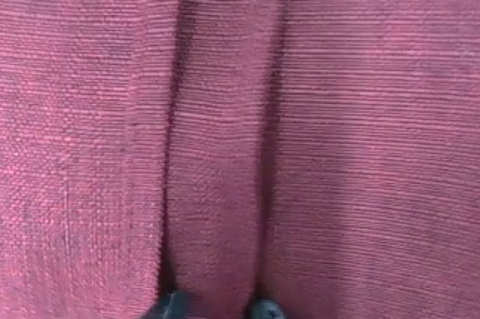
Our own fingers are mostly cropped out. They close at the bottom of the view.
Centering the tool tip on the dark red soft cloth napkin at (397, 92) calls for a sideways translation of 0.04 m right.
